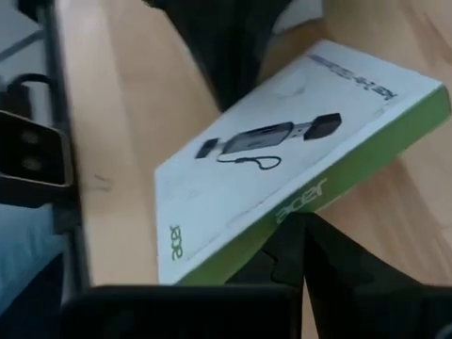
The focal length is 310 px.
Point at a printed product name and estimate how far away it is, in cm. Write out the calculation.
Pixel: (314, 192)
Endpoints: (277, 218), (321, 188)
Apparent size = √((321 − 277)² + (218 − 188)²) = 53 px
Physical size ≈ 1.7 cm
Distance from the camera = focal length × physical size / apparent size = 310 × 1.7 / 53 = 9.9 cm
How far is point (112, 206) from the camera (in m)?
0.189
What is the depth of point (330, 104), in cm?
11.1
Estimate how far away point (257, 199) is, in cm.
9.9
